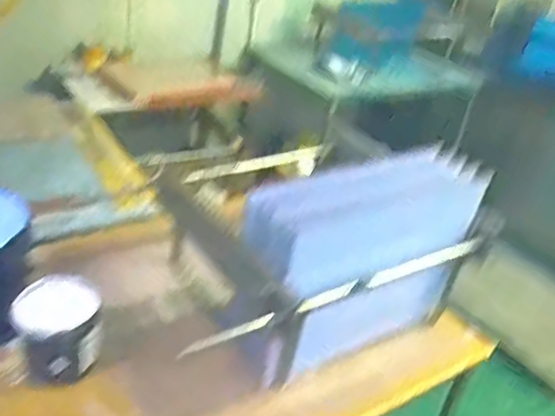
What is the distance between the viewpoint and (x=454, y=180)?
999 millimetres

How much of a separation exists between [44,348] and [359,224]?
0.489 m

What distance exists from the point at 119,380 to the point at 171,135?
1.504 meters

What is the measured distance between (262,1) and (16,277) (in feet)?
5.516

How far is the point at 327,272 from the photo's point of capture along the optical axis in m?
0.854

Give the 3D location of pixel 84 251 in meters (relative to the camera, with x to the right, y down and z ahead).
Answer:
(-0.396, 0.089, 1.187)

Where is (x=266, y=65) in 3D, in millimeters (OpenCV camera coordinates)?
(-46, -589, 2448)

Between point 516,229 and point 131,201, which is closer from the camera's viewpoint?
point 131,201

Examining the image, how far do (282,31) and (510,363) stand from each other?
151.1cm

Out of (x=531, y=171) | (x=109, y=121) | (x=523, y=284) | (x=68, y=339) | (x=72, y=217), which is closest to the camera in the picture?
(x=68, y=339)

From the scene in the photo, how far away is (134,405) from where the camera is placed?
855 mm

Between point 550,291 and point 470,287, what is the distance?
26.8 centimetres

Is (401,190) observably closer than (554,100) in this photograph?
Yes

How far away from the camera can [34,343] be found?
2.674 ft

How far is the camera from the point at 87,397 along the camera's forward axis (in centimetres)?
84.7

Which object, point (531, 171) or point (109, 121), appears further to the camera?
point (531, 171)

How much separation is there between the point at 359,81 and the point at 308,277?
1500 mm

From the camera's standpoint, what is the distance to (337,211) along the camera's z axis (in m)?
0.861

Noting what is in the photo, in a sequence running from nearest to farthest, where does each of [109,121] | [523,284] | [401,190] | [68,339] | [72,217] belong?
1. [68,339]
2. [401,190]
3. [72,217]
4. [109,121]
5. [523,284]

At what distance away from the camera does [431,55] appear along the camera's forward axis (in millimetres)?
2328

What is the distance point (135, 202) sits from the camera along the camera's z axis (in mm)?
1287

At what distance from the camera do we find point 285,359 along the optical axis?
35.80 inches

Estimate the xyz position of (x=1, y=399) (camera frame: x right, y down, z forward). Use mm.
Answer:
(-401, 278, 829)
